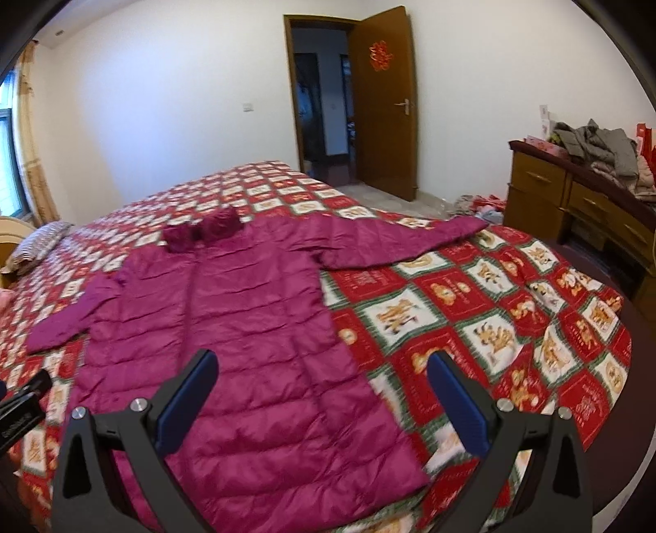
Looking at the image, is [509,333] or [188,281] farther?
[188,281]

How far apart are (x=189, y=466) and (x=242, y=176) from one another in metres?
1.18

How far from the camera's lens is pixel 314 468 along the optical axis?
0.19 m

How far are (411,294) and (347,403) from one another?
0.17 meters

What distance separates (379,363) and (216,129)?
8.086 ft

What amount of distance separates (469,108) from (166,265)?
2100mm

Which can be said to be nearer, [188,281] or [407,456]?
[407,456]

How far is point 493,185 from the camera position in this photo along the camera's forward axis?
143.3 cm

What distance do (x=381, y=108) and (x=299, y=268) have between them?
2500 millimetres

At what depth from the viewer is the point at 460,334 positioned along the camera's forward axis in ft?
0.87

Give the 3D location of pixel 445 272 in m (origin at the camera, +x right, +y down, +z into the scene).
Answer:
(0.194, -0.012, 0.359)

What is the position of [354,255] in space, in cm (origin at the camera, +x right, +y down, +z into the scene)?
(5.7, -4.1, 42.1)

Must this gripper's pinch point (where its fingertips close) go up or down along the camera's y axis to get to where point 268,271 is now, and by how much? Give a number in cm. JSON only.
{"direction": "up", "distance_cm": 5.0}

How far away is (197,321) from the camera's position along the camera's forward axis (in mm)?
330

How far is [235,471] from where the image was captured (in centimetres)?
18.1

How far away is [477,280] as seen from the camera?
34.0 centimetres

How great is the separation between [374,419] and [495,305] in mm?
236

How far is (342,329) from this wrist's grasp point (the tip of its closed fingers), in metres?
0.19

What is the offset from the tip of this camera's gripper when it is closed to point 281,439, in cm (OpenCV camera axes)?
(-3.9, 12.0, 8.0)

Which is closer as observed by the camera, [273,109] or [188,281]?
[188,281]

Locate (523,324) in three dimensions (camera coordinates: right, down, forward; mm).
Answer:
(278, 62, 257)

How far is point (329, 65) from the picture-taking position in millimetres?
3158

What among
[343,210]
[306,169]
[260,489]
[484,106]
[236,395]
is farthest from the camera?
[306,169]

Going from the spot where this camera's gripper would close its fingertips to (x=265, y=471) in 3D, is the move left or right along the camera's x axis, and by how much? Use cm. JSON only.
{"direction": "left", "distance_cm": 5.3}

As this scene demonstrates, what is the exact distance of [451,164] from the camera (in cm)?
175.3

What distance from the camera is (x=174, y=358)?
0.899 feet

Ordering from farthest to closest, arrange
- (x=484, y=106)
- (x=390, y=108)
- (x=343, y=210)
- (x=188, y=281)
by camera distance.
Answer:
(x=390, y=108) → (x=484, y=106) → (x=343, y=210) → (x=188, y=281)
